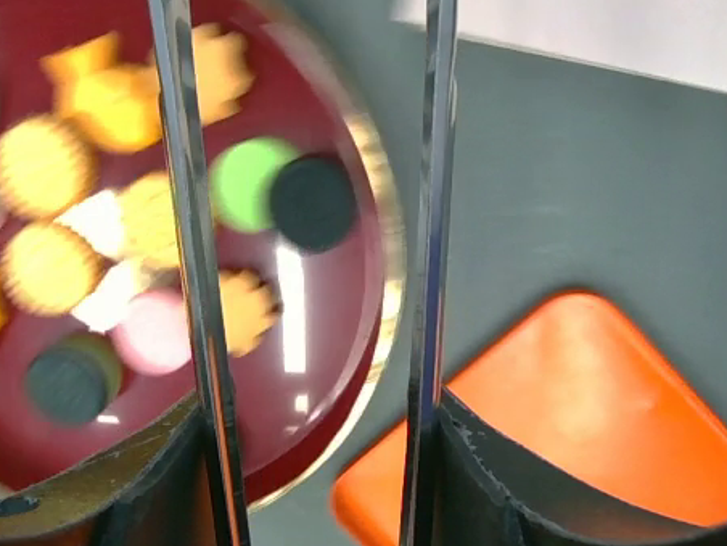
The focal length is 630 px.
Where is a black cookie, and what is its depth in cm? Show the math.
Pixel: (312, 203)
Opposite edges: (301, 159), (324, 249)
Size in pixels = √((324 - 301)² + (249 - 159)²) = 93 px
Actual size ≈ 4.3 cm
Depth = focal length · actual size / size in pixels = 630 · 4.3 / 93 = 29.1 cm
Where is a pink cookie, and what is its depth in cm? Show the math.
Pixel: (151, 334)
Opposite edges: (144, 293), (155, 374)
Size in pixels = √((155 - 144)² + (374 - 293)²) = 82 px
Actual size ≈ 4.5 cm
Depth = focal length · actual size / size in pixels = 630 · 4.5 / 82 = 34.6 cm
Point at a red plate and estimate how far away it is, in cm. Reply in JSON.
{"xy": [20, 2], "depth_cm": 30.2}
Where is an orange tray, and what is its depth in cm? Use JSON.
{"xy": [573, 382], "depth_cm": 32.3}
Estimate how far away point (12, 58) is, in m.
0.31
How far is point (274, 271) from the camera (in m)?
0.32
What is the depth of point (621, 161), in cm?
29.5
